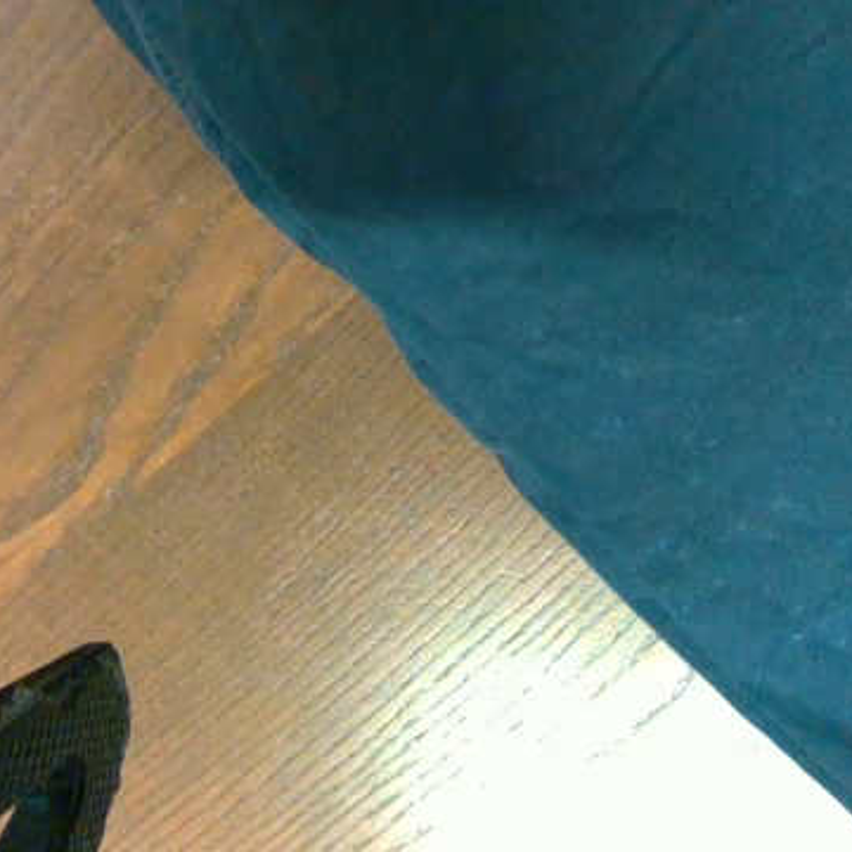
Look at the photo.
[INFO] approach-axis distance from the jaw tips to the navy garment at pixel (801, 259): 15 cm
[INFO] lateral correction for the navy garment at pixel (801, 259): right
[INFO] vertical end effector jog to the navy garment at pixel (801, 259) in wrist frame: up 2 cm
